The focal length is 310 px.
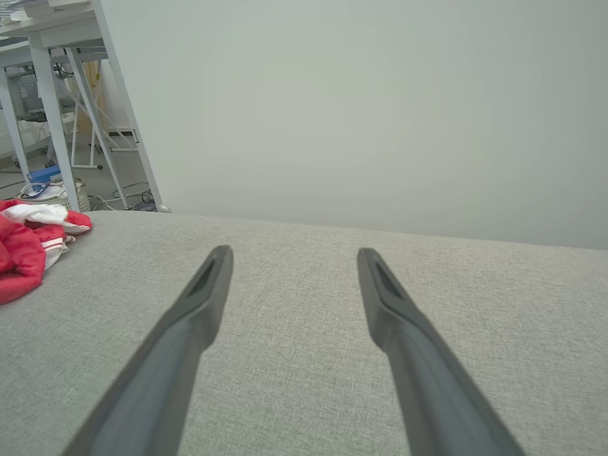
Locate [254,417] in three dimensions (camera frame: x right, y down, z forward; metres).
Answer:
(-0.035, 0.132, 0.213)

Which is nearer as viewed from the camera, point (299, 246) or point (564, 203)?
point (299, 246)

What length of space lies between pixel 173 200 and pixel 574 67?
0.862m

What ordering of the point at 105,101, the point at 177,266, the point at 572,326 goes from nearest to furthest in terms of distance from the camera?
the point at 572,326 < the point at 177,266 < the point at 105,101

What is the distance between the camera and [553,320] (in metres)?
0.277

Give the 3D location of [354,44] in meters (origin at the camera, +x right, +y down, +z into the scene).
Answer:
(0.086, -0.308, 0.522)

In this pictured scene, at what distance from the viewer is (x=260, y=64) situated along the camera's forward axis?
58.5 centimetres

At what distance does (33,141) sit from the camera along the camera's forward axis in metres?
2.439

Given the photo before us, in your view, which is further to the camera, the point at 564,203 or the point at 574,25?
the point at 564,203

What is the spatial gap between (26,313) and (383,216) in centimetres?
59.8

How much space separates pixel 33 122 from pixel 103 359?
125.18 inches

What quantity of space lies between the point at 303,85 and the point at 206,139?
26.7cm

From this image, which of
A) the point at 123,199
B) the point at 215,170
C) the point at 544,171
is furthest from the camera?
the point at 123,199

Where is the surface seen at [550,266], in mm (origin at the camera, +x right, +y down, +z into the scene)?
(269, 42, 349)

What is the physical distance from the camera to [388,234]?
16.96 inches

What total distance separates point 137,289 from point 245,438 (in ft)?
0.706

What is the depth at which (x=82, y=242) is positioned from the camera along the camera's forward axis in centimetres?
44.8

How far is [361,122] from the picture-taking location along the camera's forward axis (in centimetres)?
58.2

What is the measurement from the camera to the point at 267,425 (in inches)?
8.19

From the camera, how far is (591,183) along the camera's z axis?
52.1 cm

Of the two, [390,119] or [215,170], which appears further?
[215,170]

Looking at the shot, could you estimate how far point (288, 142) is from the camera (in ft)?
2.125

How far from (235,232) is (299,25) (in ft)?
1.243
